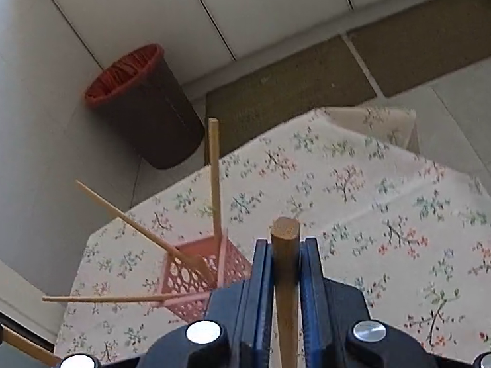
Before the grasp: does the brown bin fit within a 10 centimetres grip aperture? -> No
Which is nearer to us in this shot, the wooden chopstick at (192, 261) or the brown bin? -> The wooden chopstick
